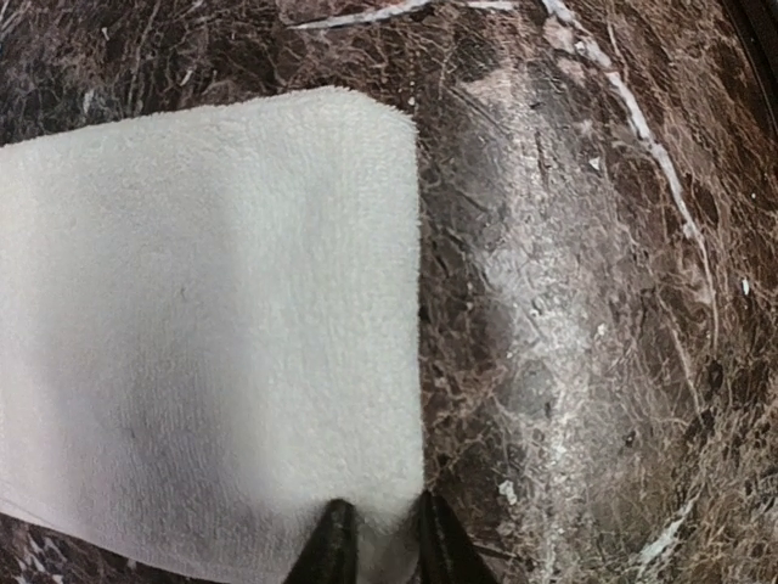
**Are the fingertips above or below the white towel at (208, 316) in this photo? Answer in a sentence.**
In the photo, the fingertips are below the white towel at (208, 316).

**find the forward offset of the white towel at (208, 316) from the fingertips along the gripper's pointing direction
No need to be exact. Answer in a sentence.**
Measured along the approach axis, the fingertips are short of the white towel at (208, 316) by 2 centimeters.

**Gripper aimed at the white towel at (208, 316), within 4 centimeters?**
No

